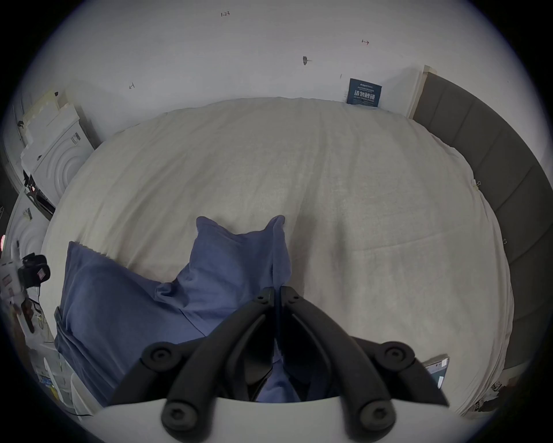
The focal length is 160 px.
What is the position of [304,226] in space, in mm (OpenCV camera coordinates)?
(39, 6, 225)

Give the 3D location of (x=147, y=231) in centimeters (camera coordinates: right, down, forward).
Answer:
(-22.6, 1.7, 23.0)

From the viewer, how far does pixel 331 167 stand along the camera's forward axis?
0.29 m

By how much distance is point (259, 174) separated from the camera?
285 mm

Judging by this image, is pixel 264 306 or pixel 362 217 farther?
pixel 362 217

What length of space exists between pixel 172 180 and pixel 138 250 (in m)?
0.16

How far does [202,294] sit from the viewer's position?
173mm

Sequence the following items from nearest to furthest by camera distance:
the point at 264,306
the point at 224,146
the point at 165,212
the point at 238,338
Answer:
the point at 238,338, the point at 264,306, the point at 165,212, the point at 224,146

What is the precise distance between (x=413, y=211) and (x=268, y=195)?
0.867 feet

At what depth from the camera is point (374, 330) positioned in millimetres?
148

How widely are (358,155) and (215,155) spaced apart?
31.3 centimetres

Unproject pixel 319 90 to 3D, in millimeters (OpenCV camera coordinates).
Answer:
(207, -633, 607)

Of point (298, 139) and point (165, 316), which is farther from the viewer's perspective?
point (298, 139)

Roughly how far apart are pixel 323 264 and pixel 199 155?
0.34m

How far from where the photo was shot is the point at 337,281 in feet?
0.60

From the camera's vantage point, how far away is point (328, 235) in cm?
21.6

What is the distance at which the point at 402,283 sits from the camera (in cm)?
17.3

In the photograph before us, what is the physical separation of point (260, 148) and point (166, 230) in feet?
0.82

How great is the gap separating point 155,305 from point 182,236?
0.11 metres

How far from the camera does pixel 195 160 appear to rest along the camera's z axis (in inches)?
12.72

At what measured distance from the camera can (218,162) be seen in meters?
0.31

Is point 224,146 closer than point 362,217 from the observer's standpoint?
No

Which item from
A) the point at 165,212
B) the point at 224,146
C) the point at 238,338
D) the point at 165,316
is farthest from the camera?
the point at 224,146
